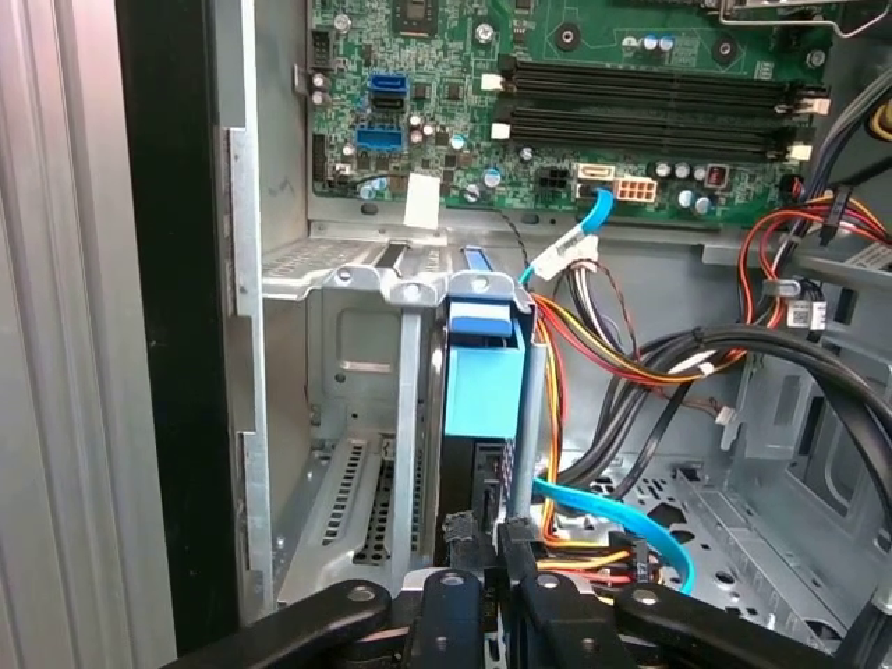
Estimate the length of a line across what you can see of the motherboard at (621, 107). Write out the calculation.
Real size ≈ 24.4 cm
Edge pixels: (311, 89), (815, 119)
Size in pixels = √((815 - 311)² + (119 - 89)²) = 505 px
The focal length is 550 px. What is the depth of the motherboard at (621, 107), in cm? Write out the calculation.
Distance from the camera = focal length × real size / size in pixels = 550 × 24.4 / 505 = 26.6 cm
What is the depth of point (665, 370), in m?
0.263
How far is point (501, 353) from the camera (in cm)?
15.6
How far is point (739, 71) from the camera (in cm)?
26.5
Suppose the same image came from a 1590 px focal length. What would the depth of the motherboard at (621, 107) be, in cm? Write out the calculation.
Distance from the camera = focal length × real size / size in pixels = 1590 × 24.4 / 505 = 76.8 cm
